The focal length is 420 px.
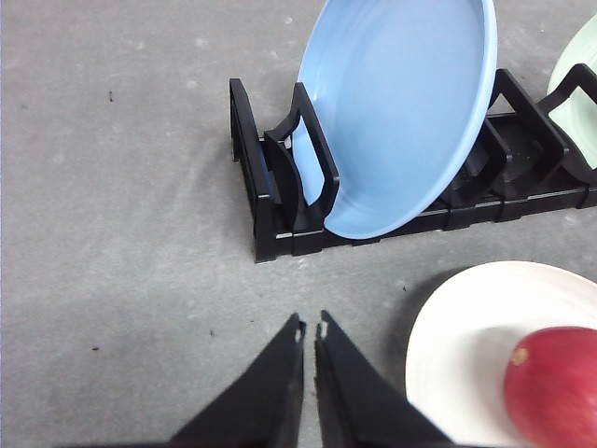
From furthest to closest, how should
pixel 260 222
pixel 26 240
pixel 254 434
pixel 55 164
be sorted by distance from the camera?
pixel 55 164, pixel 26 240, pixel 260 222, pixel 254 434

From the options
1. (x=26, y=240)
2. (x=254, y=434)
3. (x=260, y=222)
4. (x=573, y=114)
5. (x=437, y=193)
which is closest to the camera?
(x=254, y=434)

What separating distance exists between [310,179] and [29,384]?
9.37 inches

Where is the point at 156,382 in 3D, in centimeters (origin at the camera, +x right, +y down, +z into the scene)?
(-9.7, 10.0, 26.9)

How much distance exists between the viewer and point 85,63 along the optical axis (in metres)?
0.44

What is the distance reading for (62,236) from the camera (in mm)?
321

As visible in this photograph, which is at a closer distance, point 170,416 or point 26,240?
point 170,416

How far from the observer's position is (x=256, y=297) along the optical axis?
312 millimetres

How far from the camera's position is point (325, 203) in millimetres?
306

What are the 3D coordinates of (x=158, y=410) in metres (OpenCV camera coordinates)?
(-0.093, 0.114, 0.260)

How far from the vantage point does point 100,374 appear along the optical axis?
268 millimetres

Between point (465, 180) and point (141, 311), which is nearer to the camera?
point (141, 311)

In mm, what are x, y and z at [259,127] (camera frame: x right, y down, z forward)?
(-50, -95, 418)

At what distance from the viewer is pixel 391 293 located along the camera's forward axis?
0.33 metres

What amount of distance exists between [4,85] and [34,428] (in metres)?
0.33

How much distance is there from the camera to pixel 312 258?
13.27 inches

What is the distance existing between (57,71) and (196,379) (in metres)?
0.35

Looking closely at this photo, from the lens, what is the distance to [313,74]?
1.207 ft

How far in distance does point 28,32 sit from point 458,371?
542mm

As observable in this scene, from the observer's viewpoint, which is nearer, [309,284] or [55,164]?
[309,284]

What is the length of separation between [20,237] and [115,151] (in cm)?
10.4

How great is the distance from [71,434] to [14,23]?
0.45 metres

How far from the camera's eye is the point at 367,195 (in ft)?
1.05
